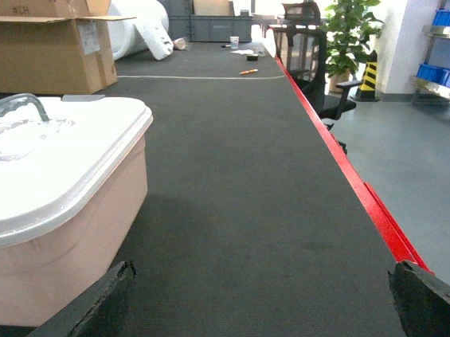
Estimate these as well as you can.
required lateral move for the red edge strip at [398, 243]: right
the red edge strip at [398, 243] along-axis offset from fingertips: 28 centimetres
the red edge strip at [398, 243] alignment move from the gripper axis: right 23 centimetres, down 21 centimetres
